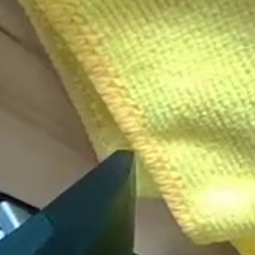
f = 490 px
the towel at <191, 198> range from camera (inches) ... 5.4
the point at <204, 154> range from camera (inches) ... 5.2
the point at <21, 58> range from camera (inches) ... 4.7
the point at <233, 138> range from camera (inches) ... 5.1
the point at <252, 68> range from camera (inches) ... 4.6
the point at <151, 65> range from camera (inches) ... 4.6
